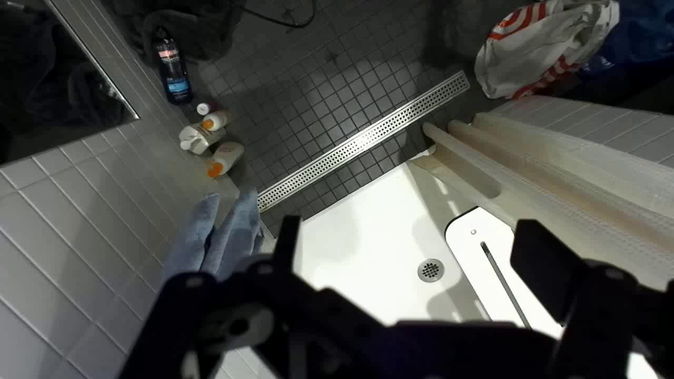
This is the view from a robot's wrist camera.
Operator: Camera-to-spot at pixel (422, 155) range in metres?
Robot: 1.47 m.
Operator: What's the camera's distance to the spot at pixel (362, 221) in metres?
Robot: 1.57 m.
Operator: What distance separates the spot at pixel (362, 272) from the camera in metres?
Robot: 1.65 m.
Operator: Which is at less depth: the spot at pixel (527, 128) or the spot at pixel (101, 165)?
Robot: The spot at pixel (101, 165).
Operator: Checking: how far is the spot at pixel (327, 279) from my camera right now in metres?
Robot: 1.66 m.
Operator: Guess how far the spot at pixel (376, 109) is from the lens. [metres]
Robot: 1.41 m.
Operator: Could you work out the distance between the spot at pixel (527, 128) and the spot at pixel (362, 221) in metres?
Robot: 0.72 m.
